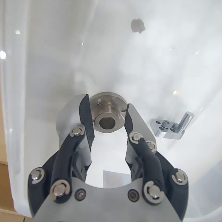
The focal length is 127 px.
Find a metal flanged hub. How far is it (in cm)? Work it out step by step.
Pixel: (107, 122)
Endpoints: (108, 92), (108, 132)
Apparent size = 132 - 92 = 40 px
Actual size ≈ 4.7 cm
Depth = focal length · actual size / apparent size = 127 · 4.7 / 40 = 14.9 cm
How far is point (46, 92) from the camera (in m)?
0.14
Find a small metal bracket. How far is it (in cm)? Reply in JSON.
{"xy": [168, 129], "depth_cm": 16.8}
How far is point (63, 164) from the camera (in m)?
0.07
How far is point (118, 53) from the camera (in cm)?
12.7
